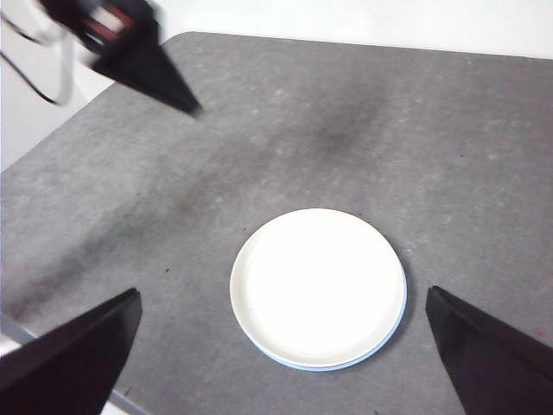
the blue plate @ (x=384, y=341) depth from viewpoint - 0.406 meters
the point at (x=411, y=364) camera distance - 0.409 meters
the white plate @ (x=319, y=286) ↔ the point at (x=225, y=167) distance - 0.284 meters
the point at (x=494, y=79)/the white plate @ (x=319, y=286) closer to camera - the white plate @ (x=319, y=286)
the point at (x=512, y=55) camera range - 0.712 meters
